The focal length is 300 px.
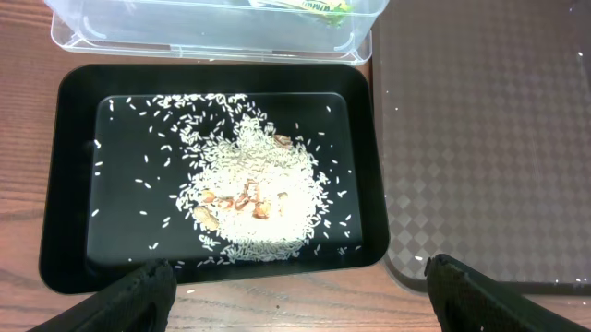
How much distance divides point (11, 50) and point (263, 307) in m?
0.347

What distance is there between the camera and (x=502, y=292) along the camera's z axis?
67 mm

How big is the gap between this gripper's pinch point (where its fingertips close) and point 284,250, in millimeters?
188

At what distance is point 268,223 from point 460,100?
0.839ft

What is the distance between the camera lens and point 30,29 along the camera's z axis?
29.9cm

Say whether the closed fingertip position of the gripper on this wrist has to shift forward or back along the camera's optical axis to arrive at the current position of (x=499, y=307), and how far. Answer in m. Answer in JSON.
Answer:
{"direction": "back", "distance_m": 0.032}

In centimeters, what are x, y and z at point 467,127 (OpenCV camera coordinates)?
(18.9, -4.4, 33.3)

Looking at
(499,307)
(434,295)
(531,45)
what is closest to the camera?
(499,307)

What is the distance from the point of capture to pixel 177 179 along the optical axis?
0.280m

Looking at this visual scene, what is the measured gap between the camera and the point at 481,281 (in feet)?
0.237

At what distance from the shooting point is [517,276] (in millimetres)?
300

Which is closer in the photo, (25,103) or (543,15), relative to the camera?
(25,103)

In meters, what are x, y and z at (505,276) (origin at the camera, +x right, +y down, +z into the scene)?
(0.208, 0.110, 0.298)

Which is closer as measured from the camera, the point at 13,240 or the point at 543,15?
the point at 13,240

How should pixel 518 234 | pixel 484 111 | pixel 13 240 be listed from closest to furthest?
pixel 13 240, pixel 518 234, pixel 484 111

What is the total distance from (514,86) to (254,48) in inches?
12.15

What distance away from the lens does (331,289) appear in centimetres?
27.6

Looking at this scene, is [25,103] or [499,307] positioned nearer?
[499,307]

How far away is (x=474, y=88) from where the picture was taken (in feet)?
1.135

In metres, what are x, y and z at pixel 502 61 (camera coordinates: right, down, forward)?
(0.249, -0.128, 0.360)

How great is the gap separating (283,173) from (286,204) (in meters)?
0.030

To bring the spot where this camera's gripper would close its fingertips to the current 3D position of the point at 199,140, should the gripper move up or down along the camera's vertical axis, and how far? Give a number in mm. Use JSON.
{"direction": "up", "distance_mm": 59}

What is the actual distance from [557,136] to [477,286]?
1.256ft

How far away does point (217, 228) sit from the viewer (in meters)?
0.274

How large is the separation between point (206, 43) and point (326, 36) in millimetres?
121

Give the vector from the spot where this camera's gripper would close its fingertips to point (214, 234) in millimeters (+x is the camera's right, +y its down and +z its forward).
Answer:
(-75, 28, 177)

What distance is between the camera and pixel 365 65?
1.094 feet
